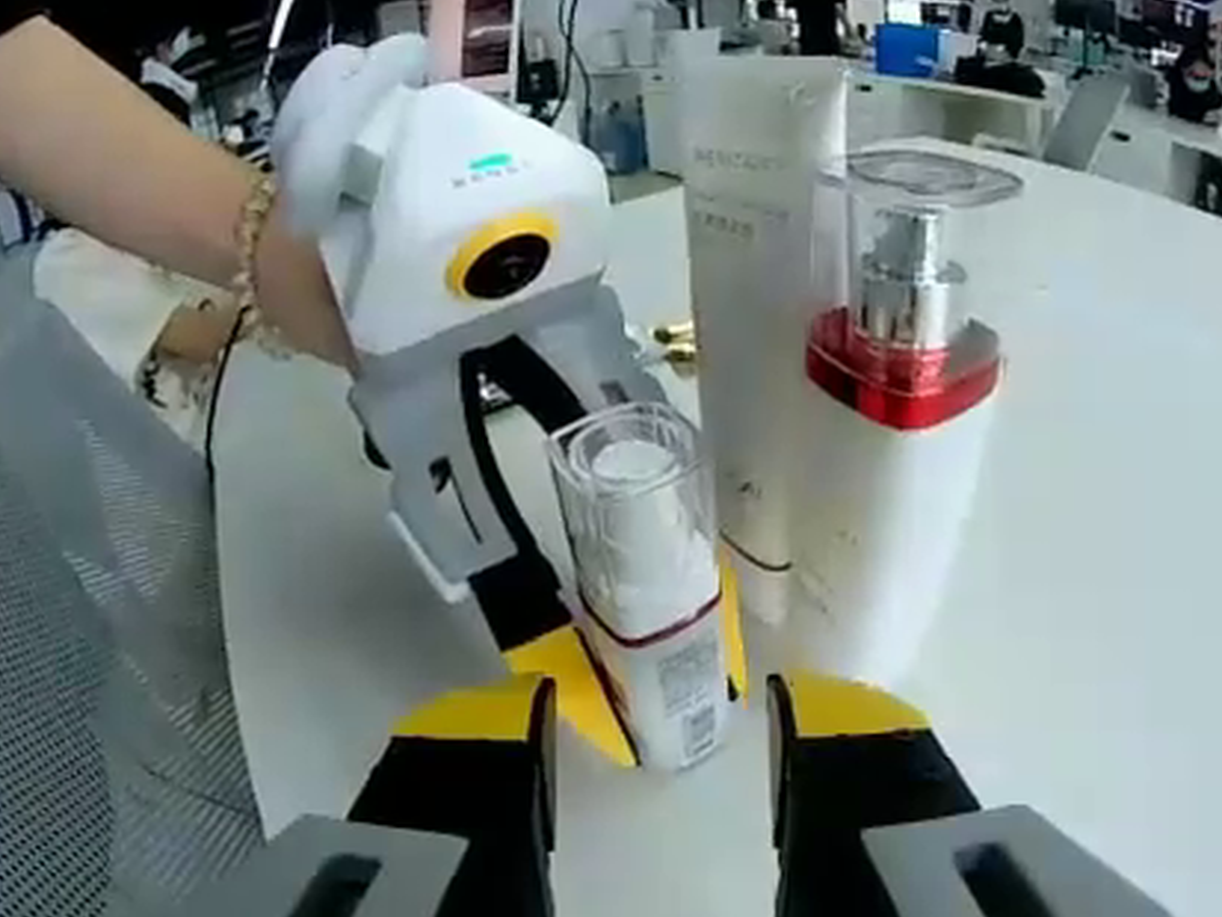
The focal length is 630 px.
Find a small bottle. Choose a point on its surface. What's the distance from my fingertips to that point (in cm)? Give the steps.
Where the fingertips would meet: at (714, 659), depth ≈ 12.8 cm
Small bottle: at (628, 462), depth ≈ 11.8 cm
Ahead = object depth - fingertip depth = 11.8 - 12.8 = -1.0 cm
Right of the fingertips ≈ -1.8 cm
Down from the fingertips ≈ -4.4 cm
Total distance = √(ahead² + right² + down²) = √((-1.0)² + (-1.8)² + (-4.4)²) = 4.9 cm
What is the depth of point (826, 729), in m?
0.083
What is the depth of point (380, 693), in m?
0.206
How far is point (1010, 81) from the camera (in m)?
2.011
